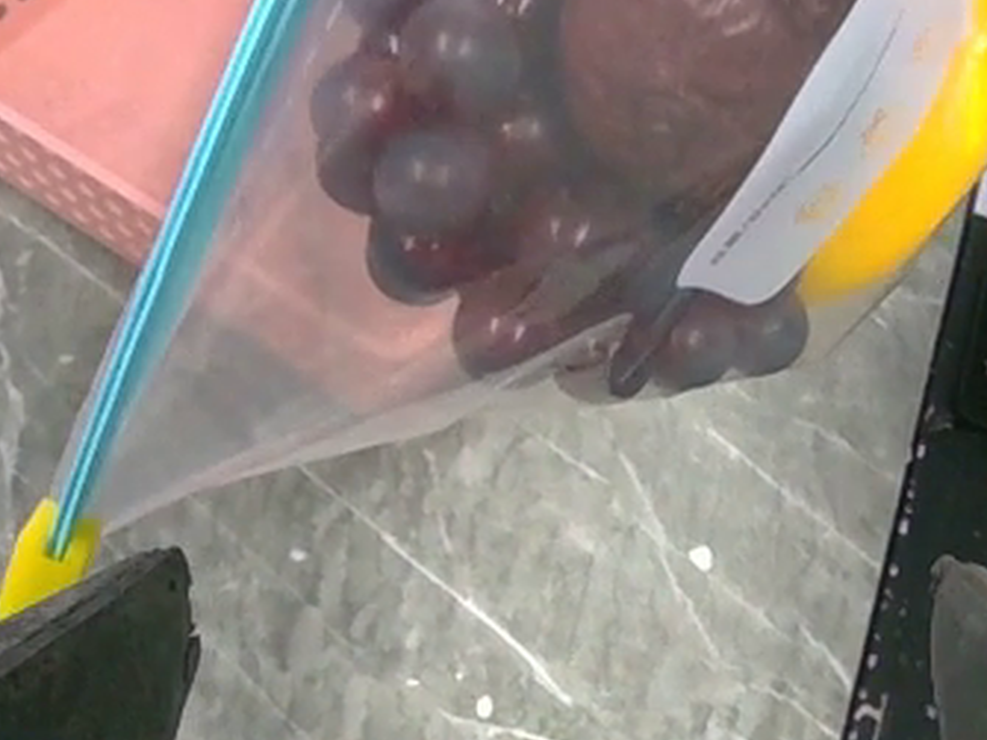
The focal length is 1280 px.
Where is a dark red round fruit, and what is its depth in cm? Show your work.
Position in the image: (461, 54)
Opposite edges: (403, 31), (523, 71)
Apparent span = sqrt((523 - 403)^2 + (71 - 31)^2) = 126 px
True span ≈ 1.9 cm
Distance = focal length * true span / apparent span = 1280 * 1.9 / 126 = 19.3 cm
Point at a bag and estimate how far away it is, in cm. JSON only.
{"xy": [643, 57], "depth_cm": 19.5}
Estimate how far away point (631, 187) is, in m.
0.207
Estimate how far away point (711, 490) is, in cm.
53.5
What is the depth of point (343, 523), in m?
0.508
